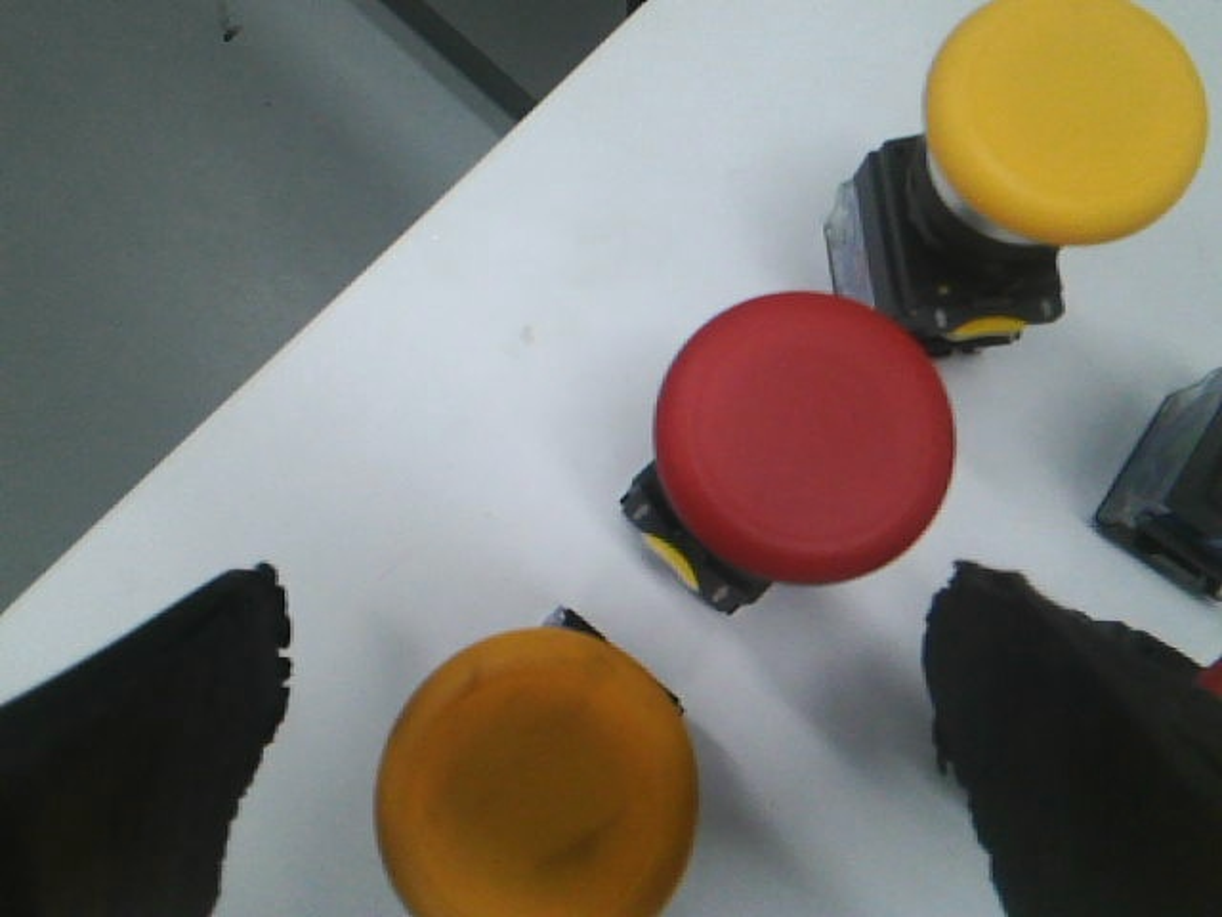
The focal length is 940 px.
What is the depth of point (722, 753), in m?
0.18
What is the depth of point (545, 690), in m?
0.11
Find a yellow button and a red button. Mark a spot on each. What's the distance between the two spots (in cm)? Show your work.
Yellow button: at (537, 778), depth ≈ 10.9 cm
Red button: at (804, 428), depth ≈ 11.8 cm
Difference in the image plane ≈ 5.2 cm
Depth difference = 11.8 - 10.9 = 0.9 cm
Total distance = sqrt(difference in the image plane^2 + depth difference^2) = sqrt(5.2^2 + 0.9^2) = 5.3 cm
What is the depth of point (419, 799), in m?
0.11
